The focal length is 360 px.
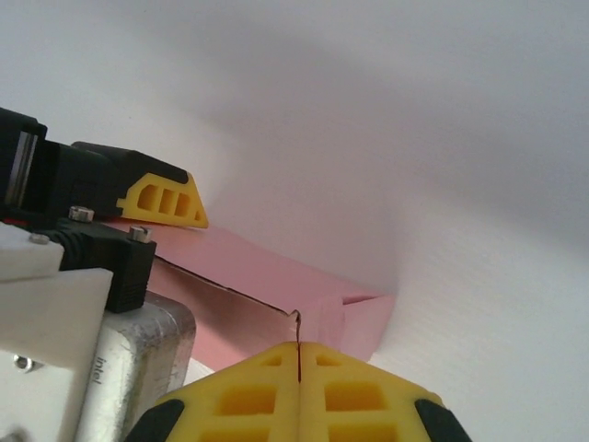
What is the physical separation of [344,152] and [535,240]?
0.12m

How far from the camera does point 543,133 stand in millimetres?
193

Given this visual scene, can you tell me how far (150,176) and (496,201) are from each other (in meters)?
0.18

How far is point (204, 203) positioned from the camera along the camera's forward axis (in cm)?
27.0

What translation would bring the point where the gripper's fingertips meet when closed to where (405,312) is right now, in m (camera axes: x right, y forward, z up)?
(0.063, 0.116, -0.018)

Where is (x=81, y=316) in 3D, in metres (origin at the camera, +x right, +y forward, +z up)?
(-0.045, 0.074, -0.020)

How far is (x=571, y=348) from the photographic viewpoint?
0.18 meters

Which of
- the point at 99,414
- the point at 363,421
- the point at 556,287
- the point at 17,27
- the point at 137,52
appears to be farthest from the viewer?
the point at 17,27

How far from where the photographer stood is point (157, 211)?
16.1 cm

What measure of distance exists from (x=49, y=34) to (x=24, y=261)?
1.351ft

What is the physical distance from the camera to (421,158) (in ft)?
0.71

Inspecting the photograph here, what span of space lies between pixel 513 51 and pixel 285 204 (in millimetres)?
162

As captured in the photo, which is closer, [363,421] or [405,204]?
[363,421]

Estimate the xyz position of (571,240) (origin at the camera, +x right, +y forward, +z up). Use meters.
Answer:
(0.142, 0.183, -0.010)

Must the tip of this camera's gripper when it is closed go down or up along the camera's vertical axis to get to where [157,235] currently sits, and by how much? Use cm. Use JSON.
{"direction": "up", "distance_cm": 3.0}

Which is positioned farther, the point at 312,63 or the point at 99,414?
the point at 312,63

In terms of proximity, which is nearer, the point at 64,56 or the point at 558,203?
the point at 558,203

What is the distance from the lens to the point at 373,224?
0.728 ft

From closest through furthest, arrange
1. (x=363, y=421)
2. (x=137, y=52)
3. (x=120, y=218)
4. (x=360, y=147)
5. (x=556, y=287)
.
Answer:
(x=363, y=421), (x=120, y=218), (x=556, y=287), (x=360, y=147), (x=137, y=52)

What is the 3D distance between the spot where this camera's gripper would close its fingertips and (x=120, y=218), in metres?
0.10

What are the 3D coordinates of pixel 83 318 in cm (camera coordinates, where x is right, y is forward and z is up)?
(-4.4, 7.5, -2.0)

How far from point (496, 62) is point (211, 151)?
0.644 ft

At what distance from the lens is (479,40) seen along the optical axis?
21.0 centimetres

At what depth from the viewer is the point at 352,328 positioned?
16.3 cm

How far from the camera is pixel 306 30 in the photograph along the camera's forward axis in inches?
9.99

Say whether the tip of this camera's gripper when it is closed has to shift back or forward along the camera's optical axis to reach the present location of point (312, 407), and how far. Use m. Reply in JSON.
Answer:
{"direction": "back", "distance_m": 0.032}

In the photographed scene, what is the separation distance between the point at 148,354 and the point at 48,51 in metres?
0.41
